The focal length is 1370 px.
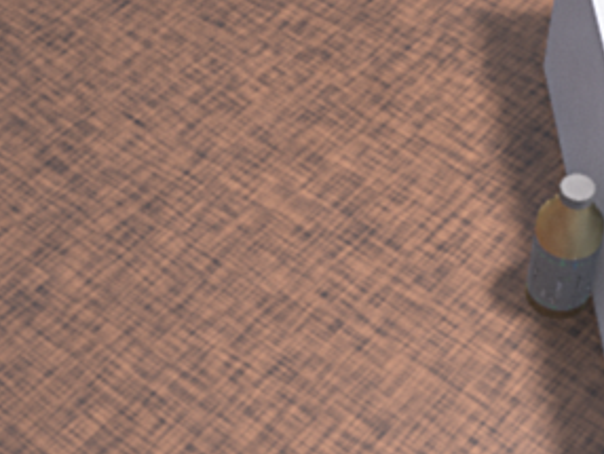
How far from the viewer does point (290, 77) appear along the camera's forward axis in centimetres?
151.4

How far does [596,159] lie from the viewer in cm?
127.0

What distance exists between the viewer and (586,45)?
4.245 ft

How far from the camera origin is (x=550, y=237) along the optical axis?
1219 mm

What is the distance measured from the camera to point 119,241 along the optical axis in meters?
1.376

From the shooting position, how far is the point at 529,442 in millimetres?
1214
